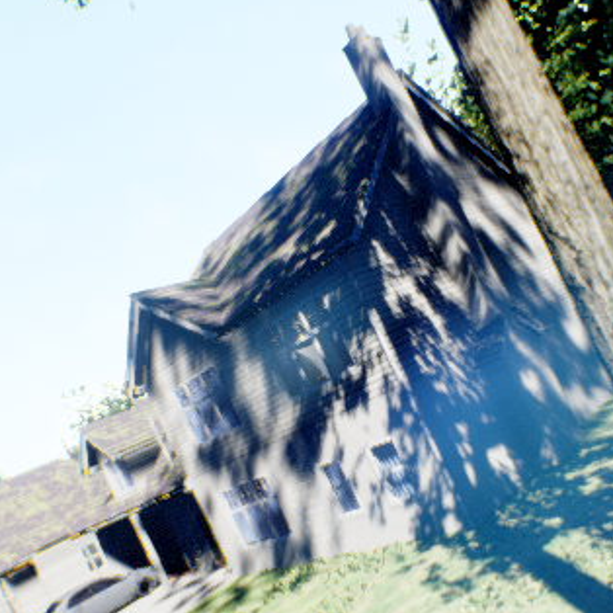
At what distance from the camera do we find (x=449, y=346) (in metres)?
15.1

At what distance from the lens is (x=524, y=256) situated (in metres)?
19.4

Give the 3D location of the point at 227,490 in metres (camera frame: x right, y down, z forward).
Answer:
(-2.41, 5.80, 19.33)

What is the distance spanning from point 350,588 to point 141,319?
10.4 meters

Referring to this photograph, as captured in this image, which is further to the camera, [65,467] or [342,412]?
[65,467]

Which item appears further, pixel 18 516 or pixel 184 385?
pixel 18 516

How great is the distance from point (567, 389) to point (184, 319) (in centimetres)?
1132

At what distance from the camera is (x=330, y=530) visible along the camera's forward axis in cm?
1636

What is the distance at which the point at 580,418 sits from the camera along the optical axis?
17.7m

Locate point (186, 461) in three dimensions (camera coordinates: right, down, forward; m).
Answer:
(-3.85, 5.14, 20.51)

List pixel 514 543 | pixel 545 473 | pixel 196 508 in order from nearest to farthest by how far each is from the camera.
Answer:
pixel 514 543
pixel 545 473
pixel 196 508

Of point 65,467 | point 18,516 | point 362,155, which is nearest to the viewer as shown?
point 362,155

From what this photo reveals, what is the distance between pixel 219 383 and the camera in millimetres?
18823

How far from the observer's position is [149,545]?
938 inches

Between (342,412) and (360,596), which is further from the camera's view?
(342,412)

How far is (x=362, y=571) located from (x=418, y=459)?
9.73ft

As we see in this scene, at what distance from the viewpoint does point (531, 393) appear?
1544 cm

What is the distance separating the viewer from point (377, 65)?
17027 mm

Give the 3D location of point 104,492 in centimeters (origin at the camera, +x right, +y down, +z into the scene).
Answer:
(-861, 815, 2738)

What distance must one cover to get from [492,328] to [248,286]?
6.66 metres

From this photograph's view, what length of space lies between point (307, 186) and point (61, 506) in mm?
26230

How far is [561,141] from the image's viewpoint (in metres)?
4.58

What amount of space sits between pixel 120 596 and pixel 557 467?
58.9ft
